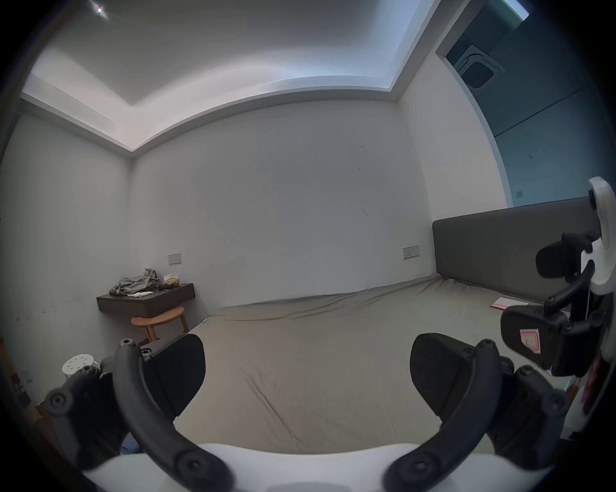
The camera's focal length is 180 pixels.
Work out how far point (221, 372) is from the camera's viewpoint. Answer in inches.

Around 22.4 in

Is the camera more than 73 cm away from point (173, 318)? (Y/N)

Y

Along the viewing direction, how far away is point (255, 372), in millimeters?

Around 582 mm

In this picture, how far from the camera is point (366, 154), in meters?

Around 1.447 m

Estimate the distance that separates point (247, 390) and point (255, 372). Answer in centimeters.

Around 10.8 cm

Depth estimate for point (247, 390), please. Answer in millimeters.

Around 474 mm

